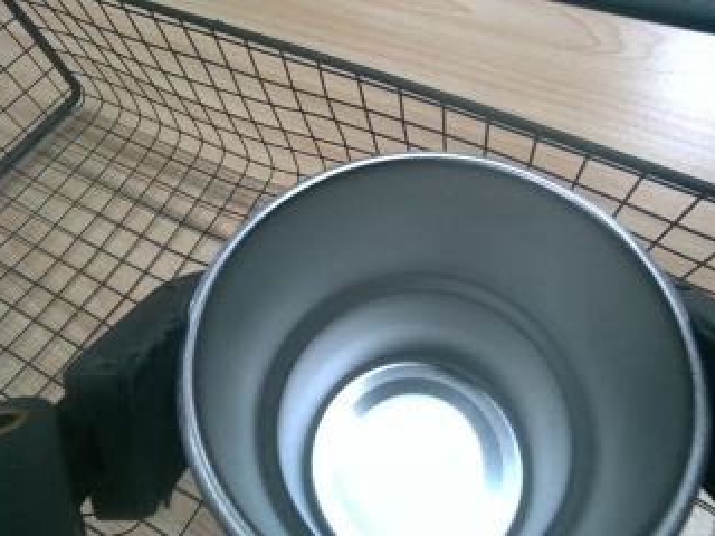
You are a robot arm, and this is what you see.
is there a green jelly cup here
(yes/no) No
Compute the depth of the spot at (148, 487) in camera coordinates. [centimeters] Roughly is fine. Tell me briefly. The camera is 7 centimetres from the spot at (148, 487).
Need depth of the spot at (445, 374) from the camera. [centimeters] Roughly is fine. Tell me briefly. Around 12 centimetres.
At which pixel can you see the shiny round steel cup, and how far away, in centimeters? (441, 369), 12 centimetres
